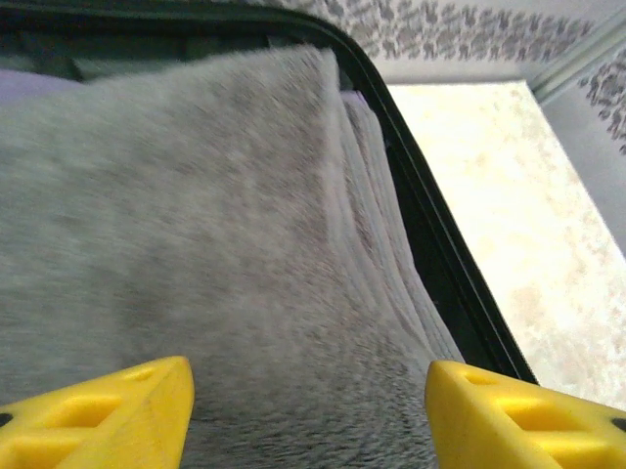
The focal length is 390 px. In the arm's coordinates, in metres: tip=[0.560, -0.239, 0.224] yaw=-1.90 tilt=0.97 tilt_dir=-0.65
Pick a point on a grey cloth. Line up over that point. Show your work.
Grey cloth: at (197, 216)
Where the gripper would land: (240, 393)
Offset right in the picture ≈ -0.026 m
Offset up in the picture ≈ 0.072 m
Picture right, in the arm's axes = (cos(yaw), sin(yaw)) = (cos(-1.90), sin(-1.90)) = (-0.323, -0.946)
Picture up, in the arm's axes = (-sin(yaw), cos(yaw)) = (0.946, -0.323)
Move = offset right × picture right + offset up × picture up = -0.026 × (-0.323, -0.946) + 0.072 × (0.946, -0.323) = (0.077, 0.001) m
Target = tip + move = (0.560, -0.239) + (0.077, 0.001) = (0.637, -0.238) m
Length of the move = √(0.077² + 0.001²) = 0.077 m
Lined up already (within 0.02 m)? 0.077 ≥ 0.02, so no
